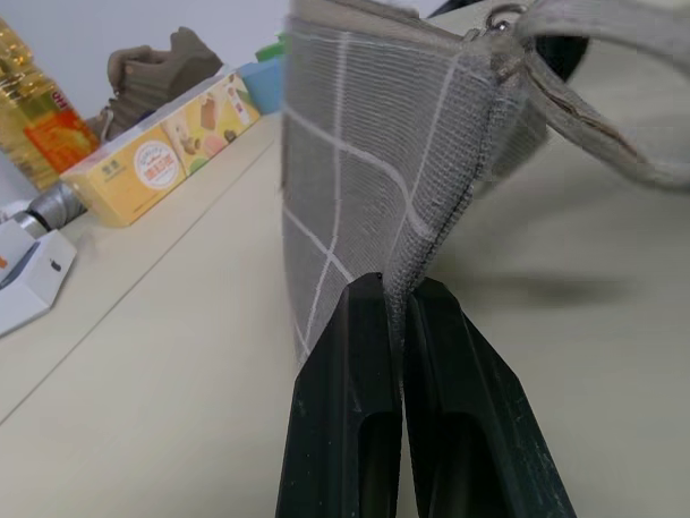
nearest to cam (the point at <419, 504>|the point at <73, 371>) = The point at <419, 504>
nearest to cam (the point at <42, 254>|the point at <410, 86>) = The point at <410, 86>
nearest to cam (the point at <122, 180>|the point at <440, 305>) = The point at <440, 305>
